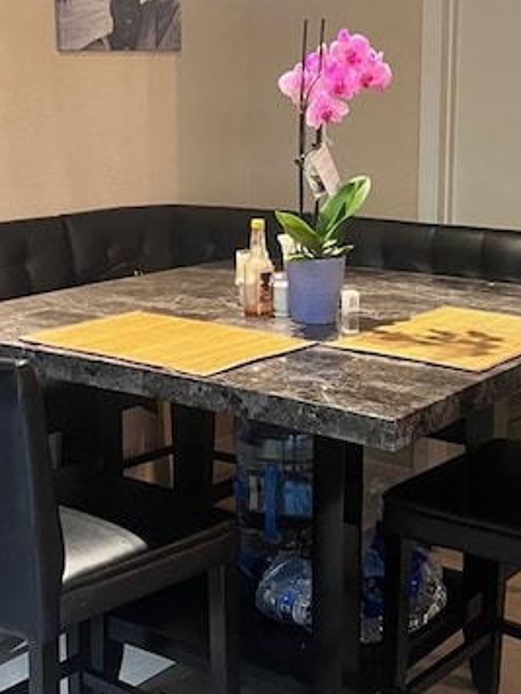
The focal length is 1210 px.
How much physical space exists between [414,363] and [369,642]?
2.35 ft

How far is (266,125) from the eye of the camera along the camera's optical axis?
4352 millimetres

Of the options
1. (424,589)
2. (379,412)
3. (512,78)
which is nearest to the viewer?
(379,412)

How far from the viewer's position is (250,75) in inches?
172

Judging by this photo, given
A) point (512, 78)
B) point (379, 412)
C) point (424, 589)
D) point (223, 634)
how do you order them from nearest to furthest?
point (379, 412) < point (223, 634) < point (424, 589) < point (512, 78)

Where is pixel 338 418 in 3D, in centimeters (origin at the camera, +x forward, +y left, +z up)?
(191, -12, -11)

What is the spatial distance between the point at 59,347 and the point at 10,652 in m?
1.06

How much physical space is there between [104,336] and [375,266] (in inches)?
61.1

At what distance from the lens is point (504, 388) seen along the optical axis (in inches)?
84.4

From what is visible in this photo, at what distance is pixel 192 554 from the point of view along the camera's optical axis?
2171 millimetres

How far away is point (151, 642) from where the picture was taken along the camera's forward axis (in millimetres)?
2416

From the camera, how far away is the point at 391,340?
2379 mm

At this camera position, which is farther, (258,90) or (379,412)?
(258,90)

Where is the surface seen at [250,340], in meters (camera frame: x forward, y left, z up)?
(2.38, 0.02, 0.02)

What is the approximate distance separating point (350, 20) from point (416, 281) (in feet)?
4.46

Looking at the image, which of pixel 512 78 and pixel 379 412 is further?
pixel 512 78

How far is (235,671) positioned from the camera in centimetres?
228

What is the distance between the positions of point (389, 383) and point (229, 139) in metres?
2.47

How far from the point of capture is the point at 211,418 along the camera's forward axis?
3.09m

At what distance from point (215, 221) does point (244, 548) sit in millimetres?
1459

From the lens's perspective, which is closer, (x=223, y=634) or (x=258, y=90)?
(x=223, y=634)

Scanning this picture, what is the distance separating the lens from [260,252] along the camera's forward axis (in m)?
2.68

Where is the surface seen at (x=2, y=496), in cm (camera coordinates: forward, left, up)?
(190, 40, -23)
